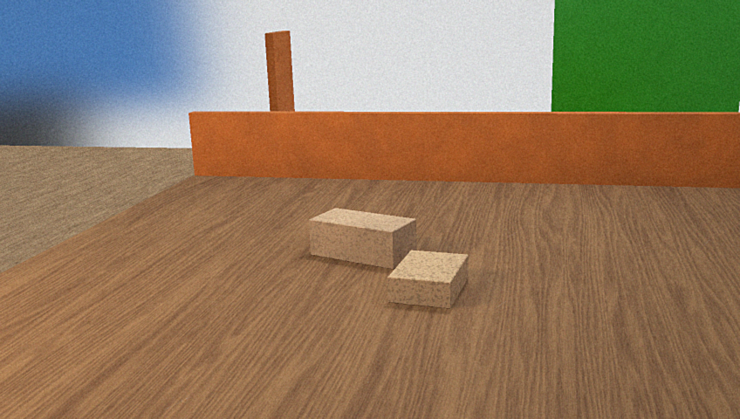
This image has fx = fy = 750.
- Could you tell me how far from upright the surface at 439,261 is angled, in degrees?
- Roughly 90 degrees
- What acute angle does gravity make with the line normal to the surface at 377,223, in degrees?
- Roughly 0 degrees
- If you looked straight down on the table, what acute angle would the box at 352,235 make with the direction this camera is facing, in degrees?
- Roughly 58 degrees
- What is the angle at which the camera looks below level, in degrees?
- Roughly 16 degrees
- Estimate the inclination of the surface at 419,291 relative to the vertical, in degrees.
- Roughly 0 degrees
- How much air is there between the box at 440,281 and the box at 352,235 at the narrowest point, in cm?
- Roughly 2.4 cm
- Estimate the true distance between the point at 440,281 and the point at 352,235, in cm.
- Roughly 16.7 cm
